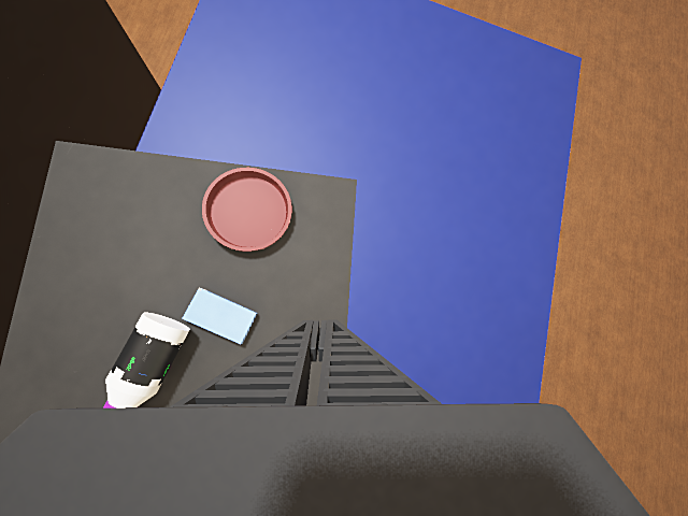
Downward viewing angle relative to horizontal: 78°
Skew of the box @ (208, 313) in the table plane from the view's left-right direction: 24°
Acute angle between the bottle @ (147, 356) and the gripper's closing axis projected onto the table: 66°
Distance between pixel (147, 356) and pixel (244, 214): 195 mm
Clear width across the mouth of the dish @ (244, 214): 102 mm
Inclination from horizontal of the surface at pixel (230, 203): 0°
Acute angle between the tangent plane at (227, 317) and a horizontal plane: 0°
